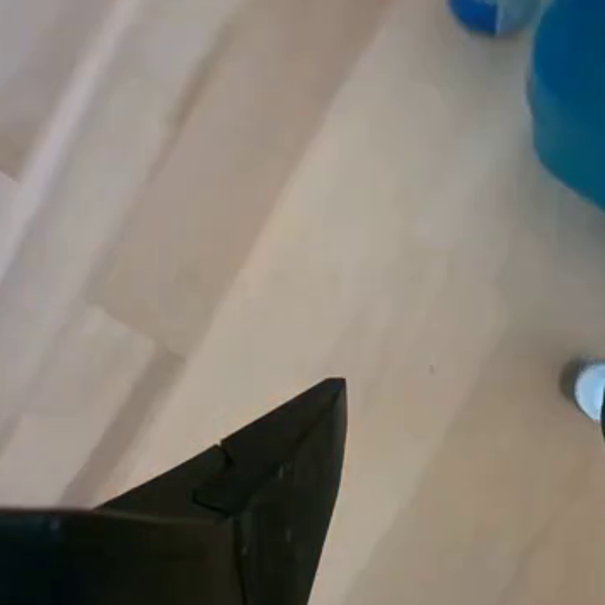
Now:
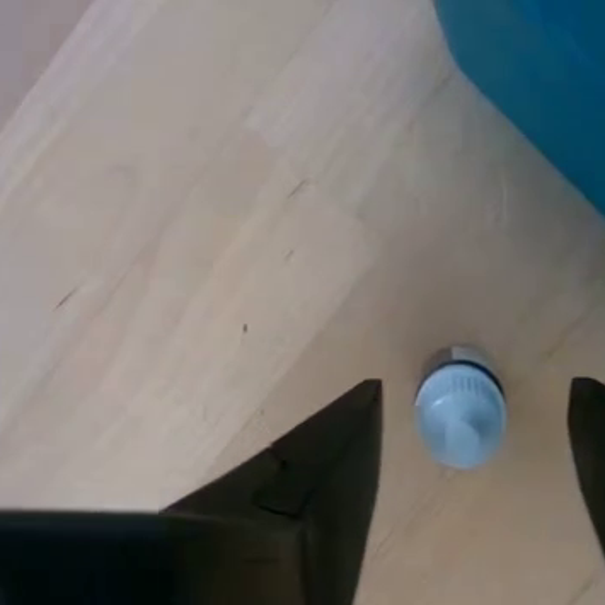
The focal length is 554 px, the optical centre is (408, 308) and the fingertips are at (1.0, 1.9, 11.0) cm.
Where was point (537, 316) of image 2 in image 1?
out of view
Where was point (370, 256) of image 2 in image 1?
[510, 305]
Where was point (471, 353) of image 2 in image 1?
[595, 355]
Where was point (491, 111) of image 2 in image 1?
[574, 197]
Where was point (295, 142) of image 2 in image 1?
[448, 237]
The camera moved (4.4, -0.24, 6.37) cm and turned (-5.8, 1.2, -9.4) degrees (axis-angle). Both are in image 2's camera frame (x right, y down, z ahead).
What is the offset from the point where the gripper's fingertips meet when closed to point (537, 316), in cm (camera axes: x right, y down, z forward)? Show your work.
Match in image 1: out of view, so can't triangulate
Estimated depth ≈ 13.9 cm
Right of the camera = (x − centre x) × depth ÷ focal length = (537 − 408) × 13.9 ÷ 554 = 3.2 cm
Down from the camera = (y − centre y) × depth ÷ focal length = (316 − 308) × 13.9 ÷ 554 = 0.2 cm
From the fingertips = (right, down, depth) − fingertips = (3.2, 0.2, 13.9) − (1.0, 1.9, 11.0) = (2.2, -1.7, 2.9) cm
Would the fingertips close on that exact spot? no
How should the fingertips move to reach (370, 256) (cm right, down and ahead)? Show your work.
Match in image 1: (510, 305)
Lens distortion: small
With the camera's turn undone = (510, 305) rotated by (5.8, -1.2, 9.4) degrees = (502, 265)
Disparity in x = 502 − 370 = 132 px
Pixels from centre = 502 − 408 = 94 px
Depth = (focal length × move right − pixels from centre × move ahead) ÷ disparity = (554 × 4.4 − 94 × 6.37) ÷ 132 = (2437.6 − 598.78) ÷ 132 = 1838.82 ÷ 132 = 13.9 cm
Right of the camera = (x − centre x) × depth ÷ focal length = (370 − 408) × 13.9 ÷ 554 = -1.0 cm
Down from the camera = (y − centre y) × depth ÷ focal length = (256 − 308) × 13.9 ÷ 554 = -1.3 cm
From the fingertips = (right, down, depth) − fingertips = (-1.0, -1.3, 13.9) − (1.0, 1.9, 11.0) = (-2.0, -3.2, 2.9) cm
Would the fingertips close on that exact spot? no
